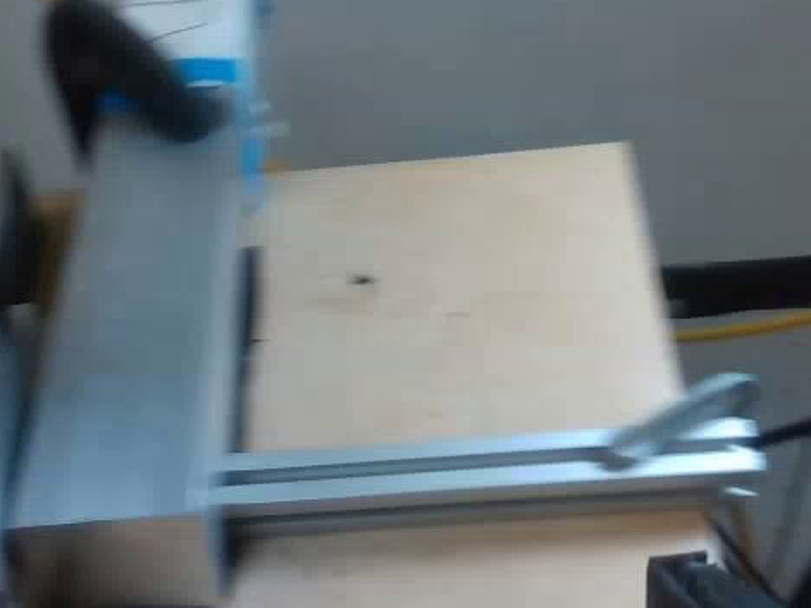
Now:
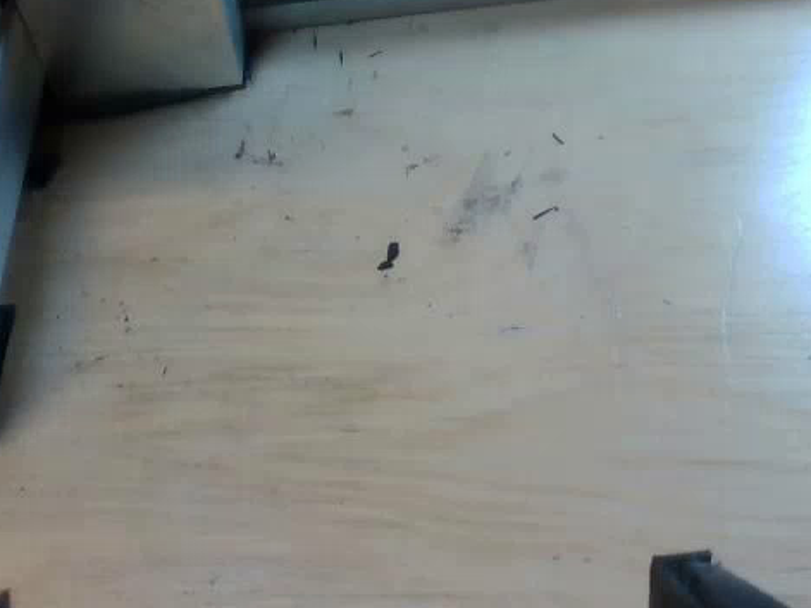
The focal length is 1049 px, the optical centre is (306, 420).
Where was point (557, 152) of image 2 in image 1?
out of view
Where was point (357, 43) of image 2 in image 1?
[320, 558]
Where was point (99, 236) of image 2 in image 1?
out of view
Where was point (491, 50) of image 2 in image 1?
[436, 578]
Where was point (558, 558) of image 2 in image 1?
out of view
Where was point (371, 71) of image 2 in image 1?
[333, 592]
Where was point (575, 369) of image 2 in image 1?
out of view
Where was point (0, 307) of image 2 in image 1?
out of view
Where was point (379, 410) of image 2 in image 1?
out of view
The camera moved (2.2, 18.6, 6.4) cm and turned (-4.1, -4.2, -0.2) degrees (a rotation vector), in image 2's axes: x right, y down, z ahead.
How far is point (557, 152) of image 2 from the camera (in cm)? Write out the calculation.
In image 1: out of view, so can't triangulate
Depth by eye ~ 38.5 cm
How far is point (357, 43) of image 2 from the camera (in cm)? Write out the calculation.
In image 1: (320, 558)
Lens distortion: small
Without the rotation = (320, 558) rotated by (4.1, 4.2, 0.2) degrees = (396, 483)
Shift in y = 483 - 43 = 440 px
Pixels from centre = 483 - 420 = 63 px
Depth = (focal length * move down - pixels from centre * move ahead) / shift = (1049 * 18.6 - 63 * 6.4) / 440 = (19511.4 - 403.2) / 440 = 19108.2 / 440 = 43.4 cm
